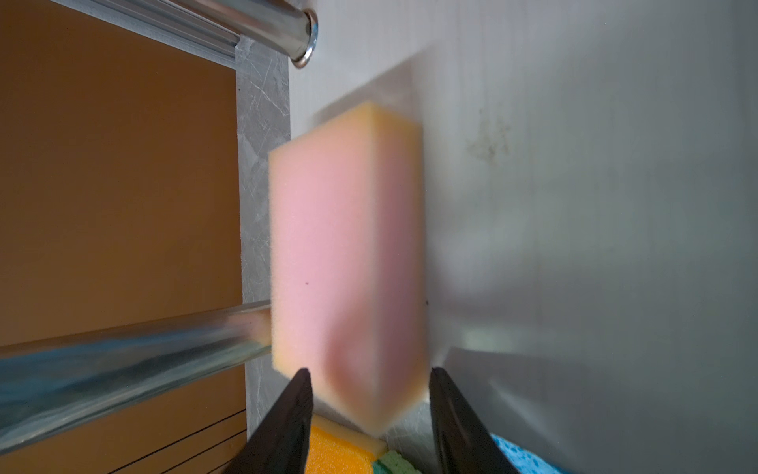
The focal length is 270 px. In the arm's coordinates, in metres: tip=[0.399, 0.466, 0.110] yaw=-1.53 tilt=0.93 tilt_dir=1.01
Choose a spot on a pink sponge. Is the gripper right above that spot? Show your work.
Pink sponge: at (346, 175)
Where the gripper would land: (366, 381)
Gap right in the image ≈ -0.001 m
Gap up in the image ≈ 0.068 m
Image right, in the arm's axes = (cos(yaw), sin(yaw)) = (cos(-1.53), sin(-1.53)) = (0.041, -0.999)
Image up, in the arm's axes = (-sin(yaw), cos(yaw)) = (0.999, 0.041)
Move = gap right × image right + gap up × image up = -0.001 × (0.041, -0.999) + 0.068 × (0.999, 0.041) = (0.068, 0.004) m
New position = tip + move = (0.399, 0.466) + (0.068, 0.004) = (0.467, 0.470) m
Distance to move = √(0.068² + 0.004²) = 0.068 m
Lined up (within 0.02 m)? 0.068 ≥ 0.02, so no
